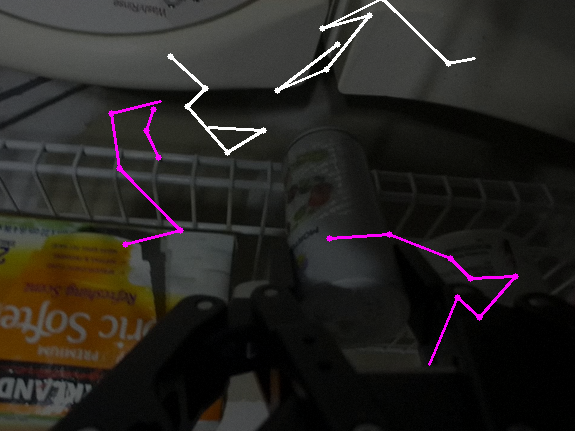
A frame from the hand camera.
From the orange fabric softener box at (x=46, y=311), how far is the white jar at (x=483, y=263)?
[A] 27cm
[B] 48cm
[A]
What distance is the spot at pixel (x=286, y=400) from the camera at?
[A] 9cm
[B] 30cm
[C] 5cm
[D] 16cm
[A]
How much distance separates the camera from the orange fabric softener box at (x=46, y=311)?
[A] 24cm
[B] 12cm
[A]
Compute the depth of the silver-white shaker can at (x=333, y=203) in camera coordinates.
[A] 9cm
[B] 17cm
[B]
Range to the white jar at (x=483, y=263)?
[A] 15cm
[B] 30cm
[B]
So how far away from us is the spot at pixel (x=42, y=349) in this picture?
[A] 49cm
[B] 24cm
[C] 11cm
[B]
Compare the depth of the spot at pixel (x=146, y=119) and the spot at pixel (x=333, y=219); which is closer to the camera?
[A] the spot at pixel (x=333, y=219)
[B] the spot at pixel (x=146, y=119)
[A]
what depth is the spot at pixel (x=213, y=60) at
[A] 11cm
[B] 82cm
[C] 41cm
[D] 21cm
[C]
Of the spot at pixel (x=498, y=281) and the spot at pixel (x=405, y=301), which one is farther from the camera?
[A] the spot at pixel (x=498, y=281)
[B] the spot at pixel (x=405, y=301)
[A]
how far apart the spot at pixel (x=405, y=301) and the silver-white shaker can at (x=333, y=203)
4cm
